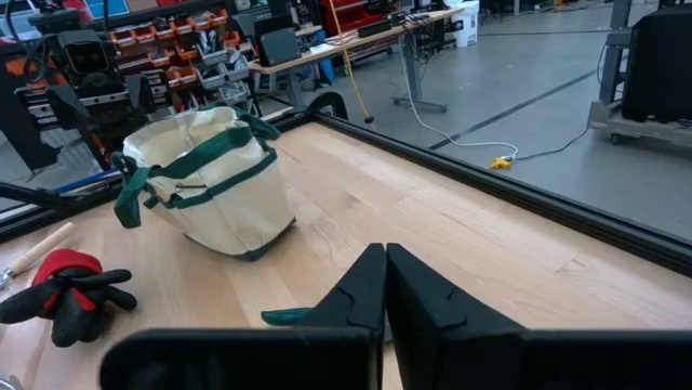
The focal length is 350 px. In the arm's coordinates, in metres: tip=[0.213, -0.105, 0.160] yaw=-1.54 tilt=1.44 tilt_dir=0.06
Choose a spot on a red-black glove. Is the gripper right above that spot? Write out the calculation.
Red-black glove: at (63, 298)
Going straight down, the gripper lands: below the picture
Error right in the picture ≈ -0.328 m
Error up in the picture ≈ 0.165 m
Picture right, in the arm's axes = (cos(yaw), sin(yaw)) = (cos(-1.54), sin(-1.54)) = (0.031, -1.000)
Picture up, in the arm's axes = (-sin(yaw), cos(yaw)) = (1.000, 0.031)
Move = error right × picture right + error up × picture up = -0.328 × (0.031, -1.000) + 0.165 × (1.000, 0.031) = (0.155, 0.333) m
Goal = tip + move = (0.213, -0.105) + (0.155, 0.333) = (0.368, 0.228) m
Length of the move = √(0.155² + 0.333²) = 0.367 m
Lined up (within 0.02 m)? 0.367 ≥ 0.02, so no
